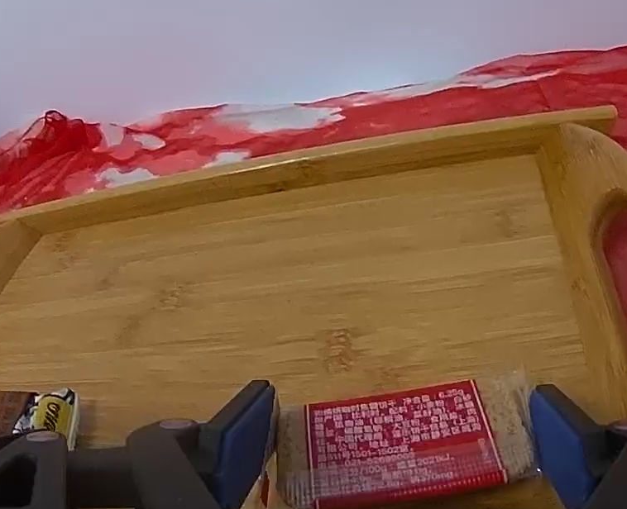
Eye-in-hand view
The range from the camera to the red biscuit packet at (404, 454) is 13.3 cm.
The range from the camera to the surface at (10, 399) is 19.8 cm.
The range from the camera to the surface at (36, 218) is 36.3 cm.
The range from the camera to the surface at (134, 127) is 54.9 cm.
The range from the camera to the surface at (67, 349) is 26.5 cm.
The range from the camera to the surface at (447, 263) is 23.7 cm.
